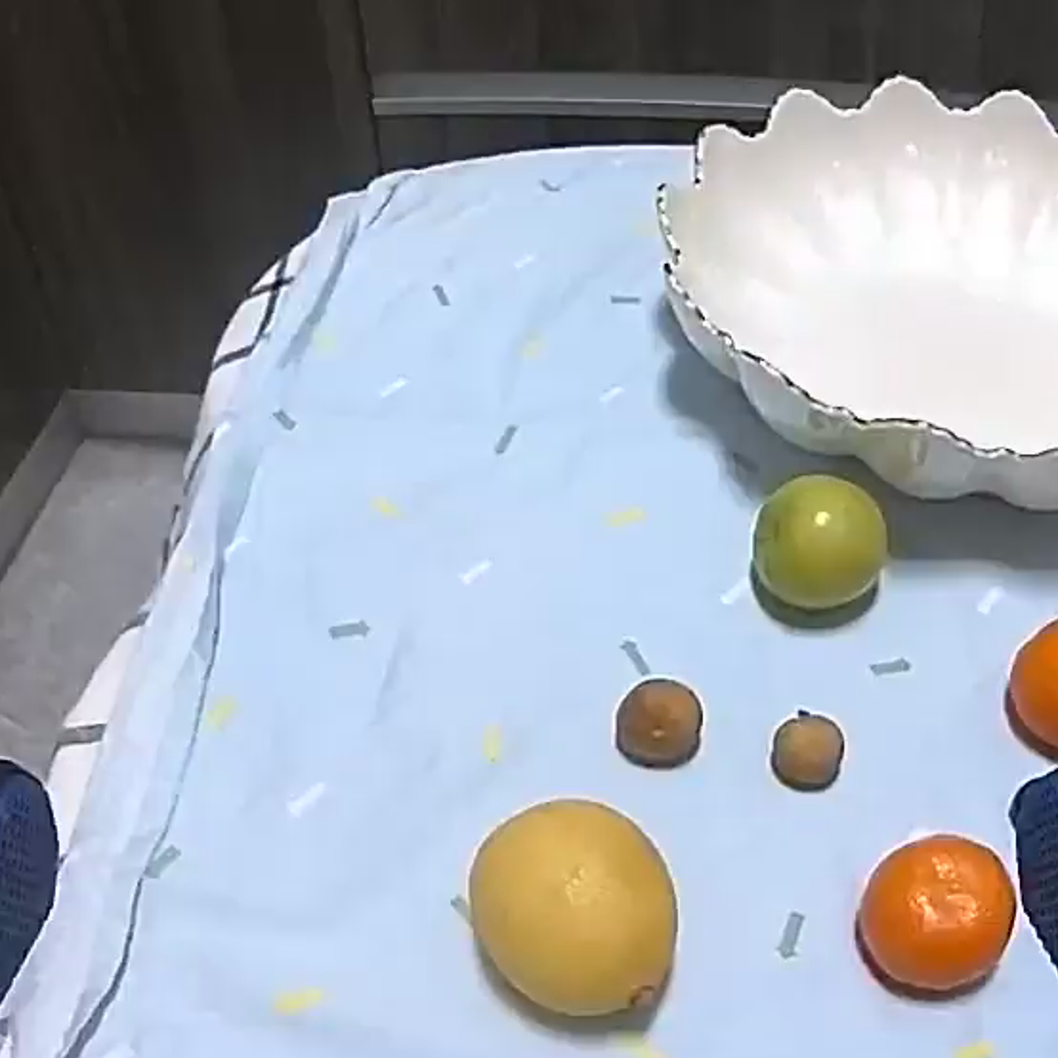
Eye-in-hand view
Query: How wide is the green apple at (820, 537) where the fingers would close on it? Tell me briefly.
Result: The green apple at (820, 537) measures 47 mm across.
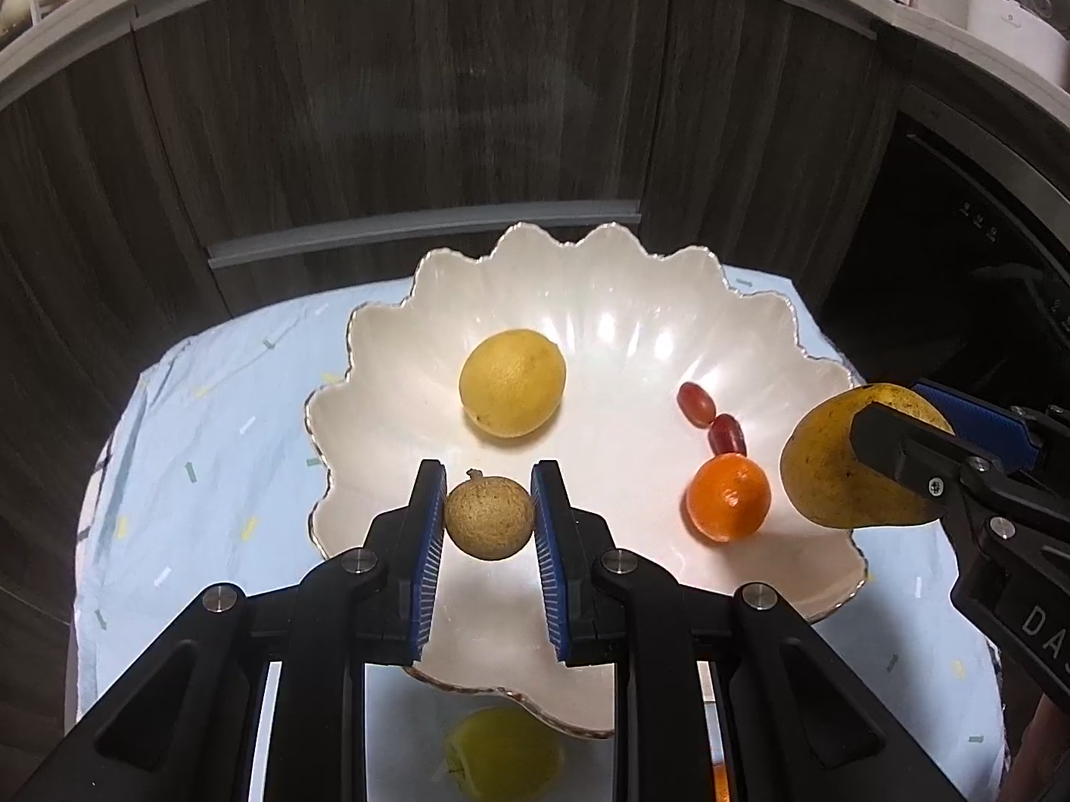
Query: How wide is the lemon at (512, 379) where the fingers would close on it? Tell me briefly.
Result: The lemon at (512, 379) measures 53 mm across.
